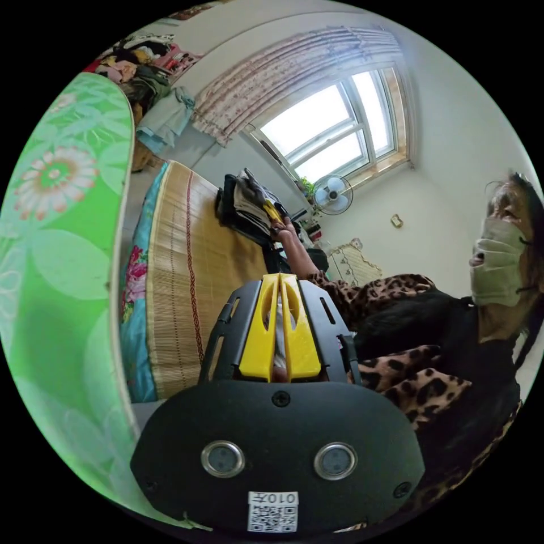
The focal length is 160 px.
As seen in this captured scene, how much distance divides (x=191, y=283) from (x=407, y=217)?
2.963 metres

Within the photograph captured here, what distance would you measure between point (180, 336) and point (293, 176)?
2423 millimetres

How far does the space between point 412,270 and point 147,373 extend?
2.754 meters

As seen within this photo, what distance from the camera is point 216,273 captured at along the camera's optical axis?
548mm

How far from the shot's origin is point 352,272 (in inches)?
84.57

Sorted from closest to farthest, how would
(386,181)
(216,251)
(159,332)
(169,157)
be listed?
(159,332), (216,251), (169,157), (386,181)

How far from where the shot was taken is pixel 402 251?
74.97 inches

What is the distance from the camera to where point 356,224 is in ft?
7.860

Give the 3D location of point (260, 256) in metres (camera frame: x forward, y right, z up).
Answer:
(0.885, -0.070, 0.117)

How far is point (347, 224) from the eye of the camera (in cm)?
248.0

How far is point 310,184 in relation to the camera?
7.047 feet

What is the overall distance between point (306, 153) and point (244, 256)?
83.87 inches

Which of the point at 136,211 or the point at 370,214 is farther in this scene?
the point at 370,214

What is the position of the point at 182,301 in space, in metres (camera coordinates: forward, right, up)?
(0.387, -0.245, -0.065)

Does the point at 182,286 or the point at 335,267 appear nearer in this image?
the point at 182,286

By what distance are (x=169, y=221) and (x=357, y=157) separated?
3127 mm

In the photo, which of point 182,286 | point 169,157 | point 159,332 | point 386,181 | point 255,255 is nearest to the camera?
point 159,332

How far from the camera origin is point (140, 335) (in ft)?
0.850

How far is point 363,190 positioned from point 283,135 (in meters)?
1.719

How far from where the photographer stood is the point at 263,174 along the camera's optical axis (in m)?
1.770

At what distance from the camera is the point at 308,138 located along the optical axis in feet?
5.770

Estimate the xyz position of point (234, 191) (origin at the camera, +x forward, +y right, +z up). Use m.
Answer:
(0.740, -0.199, 0.444)

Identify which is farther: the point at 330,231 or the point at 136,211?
the point at 330,231
